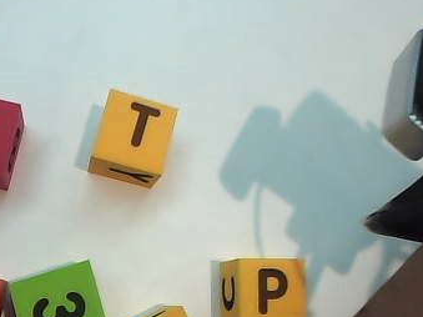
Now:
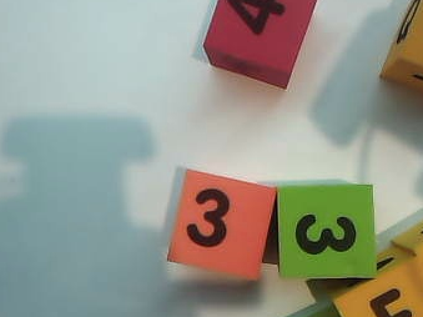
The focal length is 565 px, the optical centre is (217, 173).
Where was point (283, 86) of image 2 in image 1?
[5, 188]
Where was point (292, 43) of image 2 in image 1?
[0, 151]
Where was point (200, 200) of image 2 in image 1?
out of view
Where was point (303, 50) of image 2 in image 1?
[20, 156]
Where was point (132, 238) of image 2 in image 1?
out of view
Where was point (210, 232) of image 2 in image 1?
out of view
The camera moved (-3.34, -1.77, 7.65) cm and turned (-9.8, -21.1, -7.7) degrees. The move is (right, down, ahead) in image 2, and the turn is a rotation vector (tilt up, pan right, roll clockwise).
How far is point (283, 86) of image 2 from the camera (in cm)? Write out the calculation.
In image 1: (5, 188)
Lens distortion: small
With the camera's turn undone = (5, 188) rotated by (9.8, 21.1, 7.7) degrees = (227, 79)
Disparity in x = 227 - 283 = -56 px
Pixels from centre = 227 - 217 = 10 px
Depth = (focal length * move right - pixels from centre * move ahead) / disparity = (565 * (-3.34) - 10 * 7.65) / (-56) = (-1887.1 - 76.5) / (-56) = -1963.6 / (-56) = 35.1 cm
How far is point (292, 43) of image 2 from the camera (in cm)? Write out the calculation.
In image 1: (0, 151)
Lens distortion: small
With the camera's turn undone = (0, 151) rotated by (9.8, 21.1, 7.7) degrees = (226, 42)
Disparity in x = 226 - 292 = -66 px
Pixels from centre = 226 - 217 = 9 px
Depth = (focal length * move right - pixels from centre * move ahead) / disparity = (565 * (-3.34) - 9 * 7.65) / (-66) = (-1887.1 - 68.85) / (-66) = -1955.95 / (-66) = 29.6 cm
